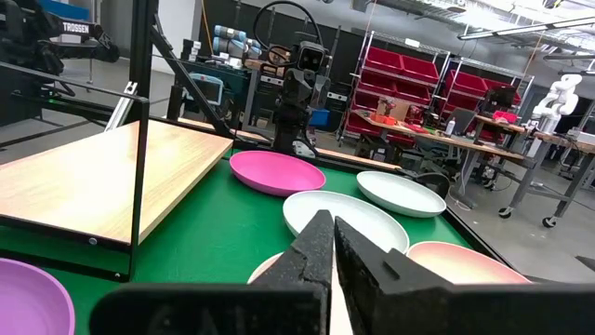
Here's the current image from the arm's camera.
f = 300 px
Prompt: You're looking through the wrist camera. How would you move to aim straight at the magenta plate at (x=35, y=302) (cm)?
Response: 20.9 centimeters left and 11.6 centimeters down to line up with the magenta plate at (x=35, y=302).

Prompt: Would the gripper still be short of the magenta plate at (x=35, y=302) after advancing 20 centimeters in the direction it points? Reply YES or NO.
Response: NO

